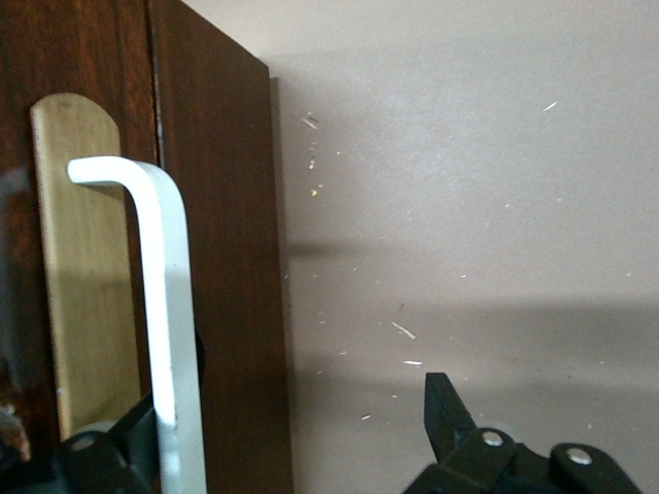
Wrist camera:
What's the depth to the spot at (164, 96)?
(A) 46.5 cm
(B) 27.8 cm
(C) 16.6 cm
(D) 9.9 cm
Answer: (C) 16.6 cm
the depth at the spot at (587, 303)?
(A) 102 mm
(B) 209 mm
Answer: (B) 209 mm
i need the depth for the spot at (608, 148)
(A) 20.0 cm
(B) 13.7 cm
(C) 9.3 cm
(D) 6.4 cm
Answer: (A) 20.0 cm
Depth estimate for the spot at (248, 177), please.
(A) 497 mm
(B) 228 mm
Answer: (B) 228 mm
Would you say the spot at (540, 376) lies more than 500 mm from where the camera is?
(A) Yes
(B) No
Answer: (B) No
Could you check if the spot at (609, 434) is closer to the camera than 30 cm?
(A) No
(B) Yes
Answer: (B) Yes
